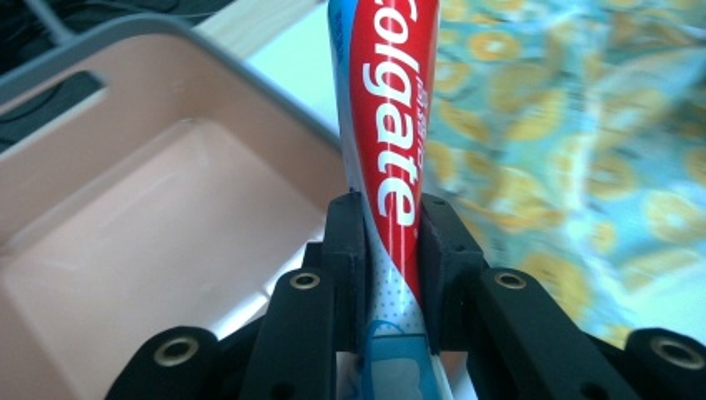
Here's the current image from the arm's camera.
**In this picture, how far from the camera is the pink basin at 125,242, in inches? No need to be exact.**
I'd say 10 in.

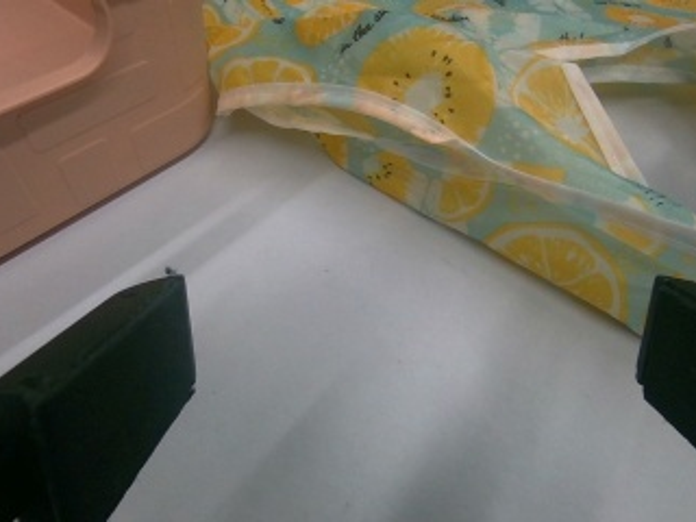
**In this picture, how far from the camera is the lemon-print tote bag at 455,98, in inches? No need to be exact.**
I'd say 6 in.

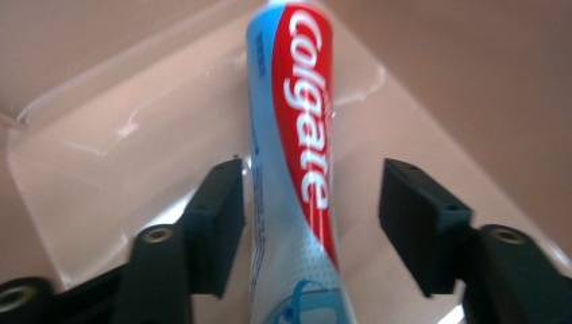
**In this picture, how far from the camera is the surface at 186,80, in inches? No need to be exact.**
I'd say 6 in.

